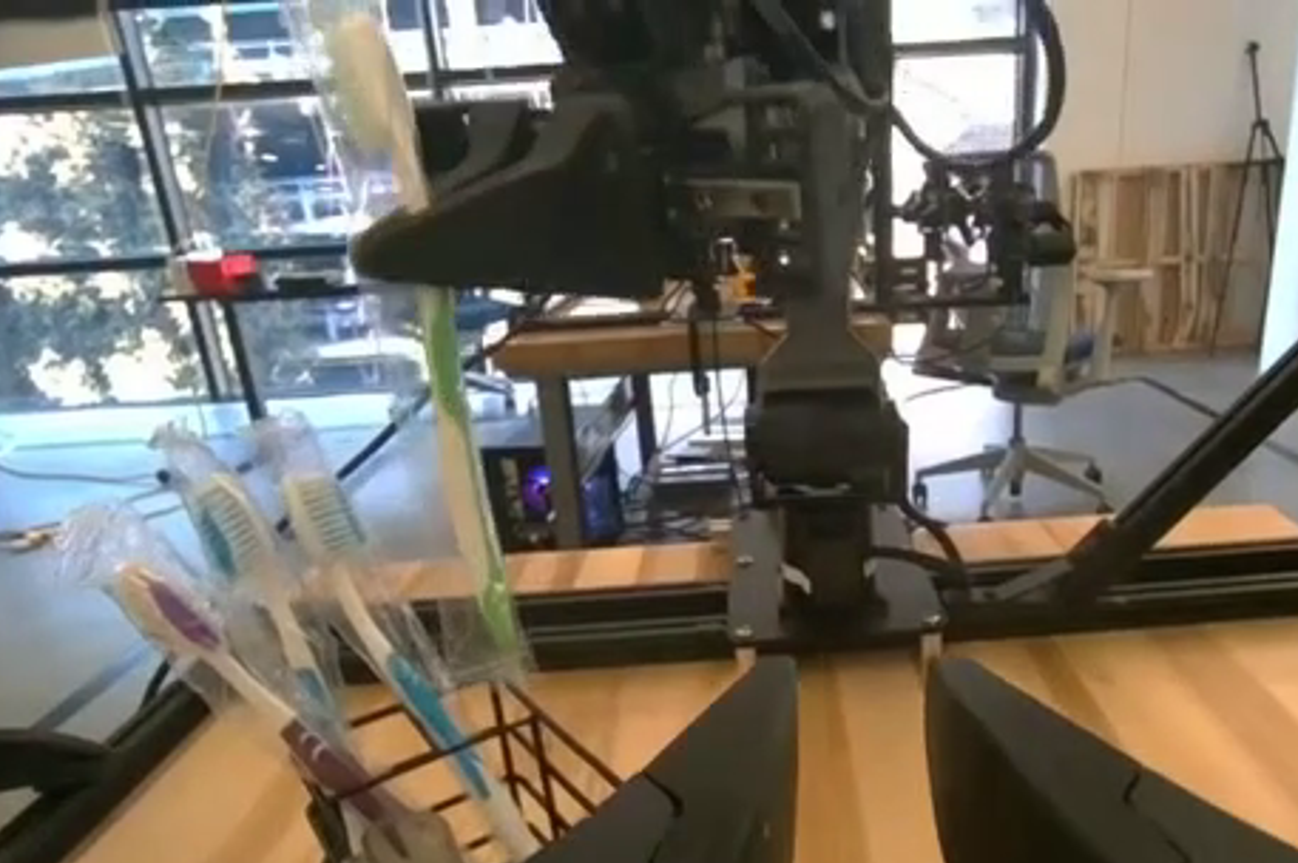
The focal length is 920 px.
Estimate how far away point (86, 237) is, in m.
3.819
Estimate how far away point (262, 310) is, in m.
3.810
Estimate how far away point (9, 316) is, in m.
3.921
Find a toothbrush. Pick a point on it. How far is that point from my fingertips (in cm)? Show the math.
Where the fingertips would meet: pixel (869, 680), depth ≈ 11.0 cm
Toothbrush: pixel (163, 608), depth ≈ 22.7 cm
Forward = object depth - fingertip depth = 22.7 - 11.0 = 11.7 cm
Right of the fingertips ≈ -16.5 cm
Down from the fingertips ≈ 0.3 cm
Total distance = √(forward² + right² + down²) = √(11.7² + (-16.5)² + 0.3²) = 20.2 cm
